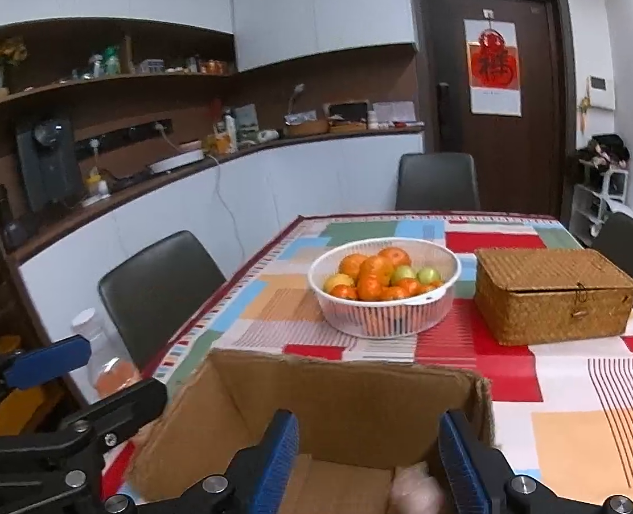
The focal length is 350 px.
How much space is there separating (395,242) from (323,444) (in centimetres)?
47.4

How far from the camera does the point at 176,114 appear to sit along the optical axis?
185.3 centimetres

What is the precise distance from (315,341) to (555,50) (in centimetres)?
237.1

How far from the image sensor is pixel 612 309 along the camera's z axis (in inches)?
15.36

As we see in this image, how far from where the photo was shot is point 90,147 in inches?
50.85

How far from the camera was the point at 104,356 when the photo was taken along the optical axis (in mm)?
343

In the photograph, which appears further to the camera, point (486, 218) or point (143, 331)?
point (486, 218)

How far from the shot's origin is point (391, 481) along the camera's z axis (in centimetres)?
28.3

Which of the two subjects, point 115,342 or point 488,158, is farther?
point 488,158

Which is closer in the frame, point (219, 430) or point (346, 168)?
point (219, 430)

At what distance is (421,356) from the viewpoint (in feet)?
1.51

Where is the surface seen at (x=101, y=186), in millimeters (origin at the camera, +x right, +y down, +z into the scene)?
(-901, -330, 1253)

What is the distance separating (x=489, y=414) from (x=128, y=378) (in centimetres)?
37.9

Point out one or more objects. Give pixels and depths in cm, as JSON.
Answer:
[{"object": "white snack pouch", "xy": [417, 502], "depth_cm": 22.1}]

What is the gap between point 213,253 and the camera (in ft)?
5.08

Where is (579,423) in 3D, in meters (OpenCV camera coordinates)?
(0.302, 0.181, 0.287)

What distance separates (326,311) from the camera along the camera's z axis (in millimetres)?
552

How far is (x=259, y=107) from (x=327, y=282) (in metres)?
1.98
